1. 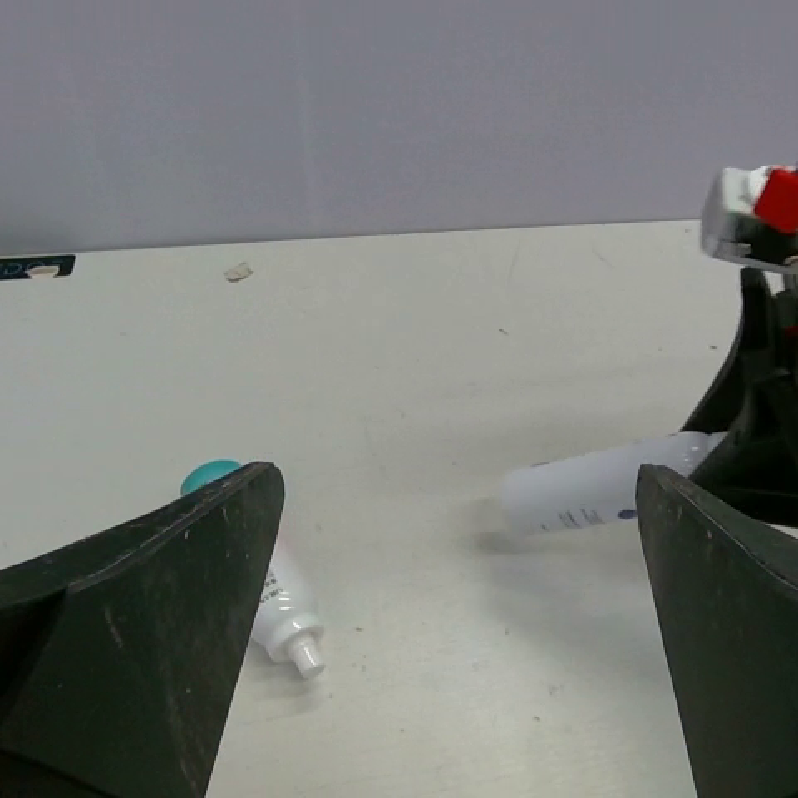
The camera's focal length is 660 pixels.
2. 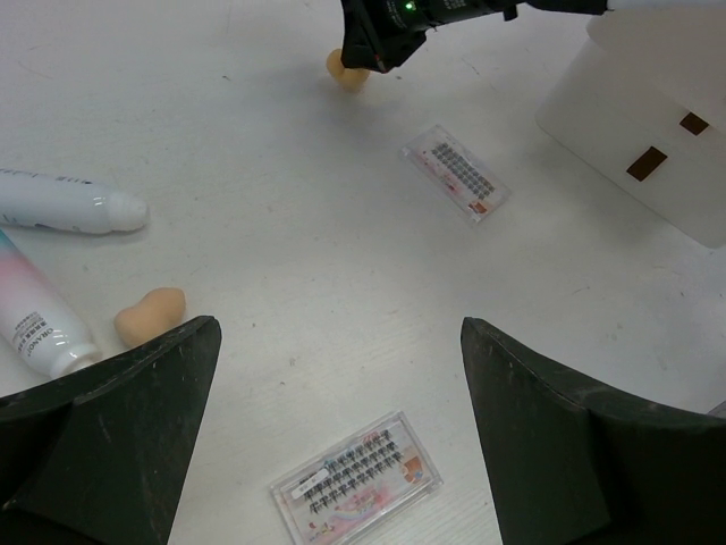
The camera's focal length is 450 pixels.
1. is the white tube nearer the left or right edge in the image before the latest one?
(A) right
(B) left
(A)
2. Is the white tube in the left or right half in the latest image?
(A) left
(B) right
(A)
